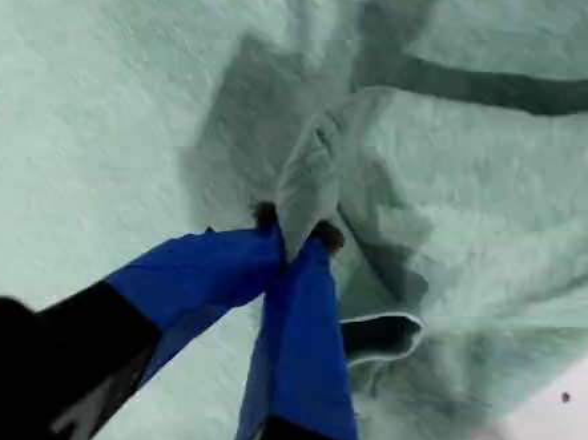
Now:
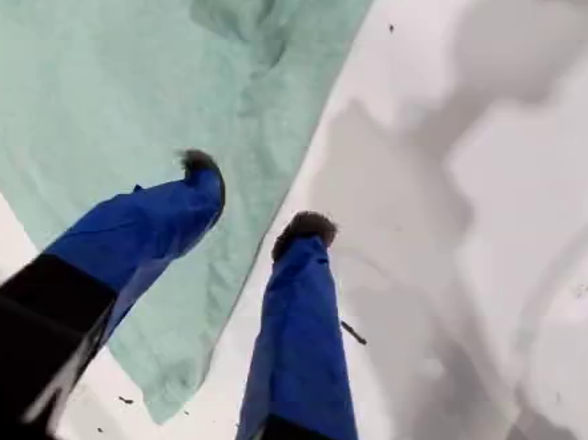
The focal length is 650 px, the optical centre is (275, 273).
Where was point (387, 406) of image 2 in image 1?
out of view
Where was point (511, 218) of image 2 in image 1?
out of view
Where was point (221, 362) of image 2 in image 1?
out of view
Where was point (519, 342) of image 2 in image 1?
out of view
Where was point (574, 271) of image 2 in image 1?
out of view
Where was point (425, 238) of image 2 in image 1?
out of view
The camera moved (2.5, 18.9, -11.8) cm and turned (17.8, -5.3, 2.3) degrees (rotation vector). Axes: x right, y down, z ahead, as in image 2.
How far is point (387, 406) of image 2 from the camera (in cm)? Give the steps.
Same point in image 1: out of view, so can't triangulate
Depth by eye ≈ 30.4 cm
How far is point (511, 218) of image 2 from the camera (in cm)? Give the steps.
Same point in image 1: out of view, so can't triangulate
Depth by eye ≈ 26.5 cm
